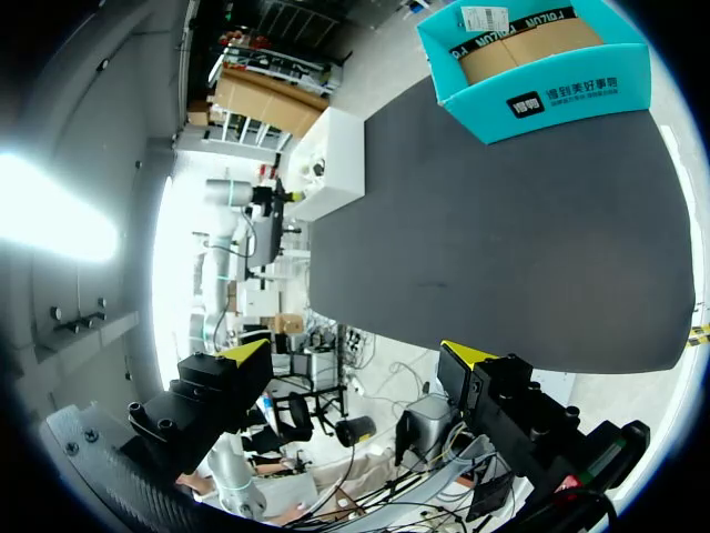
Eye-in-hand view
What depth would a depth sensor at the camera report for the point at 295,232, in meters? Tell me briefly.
1.99 meters from the camera.
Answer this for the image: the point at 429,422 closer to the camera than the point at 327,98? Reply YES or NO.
YES
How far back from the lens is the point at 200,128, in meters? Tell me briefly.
It's roughly 3.84 meters from the lens.
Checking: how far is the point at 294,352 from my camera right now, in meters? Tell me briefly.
2.03 meters, roughly.
